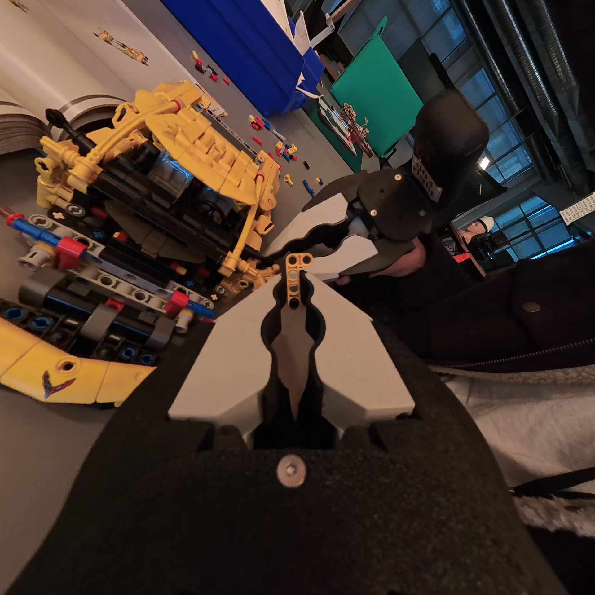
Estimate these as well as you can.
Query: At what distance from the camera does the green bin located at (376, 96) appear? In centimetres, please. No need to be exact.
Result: The camera is 112 centimetres from the green bin located at (376, 96).
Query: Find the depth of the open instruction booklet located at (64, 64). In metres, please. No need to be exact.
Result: Roughly 0.15 metres.
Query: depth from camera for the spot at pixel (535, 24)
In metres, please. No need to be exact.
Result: The spot at pixel (535, 24) sits about 3.57 metres away.
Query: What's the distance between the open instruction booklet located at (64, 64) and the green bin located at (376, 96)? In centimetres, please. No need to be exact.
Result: Just about 133 centimetres.
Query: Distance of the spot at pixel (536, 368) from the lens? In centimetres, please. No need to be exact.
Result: Somewhere near 24 centimetres.
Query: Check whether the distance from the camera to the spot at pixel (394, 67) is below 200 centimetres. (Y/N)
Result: Y
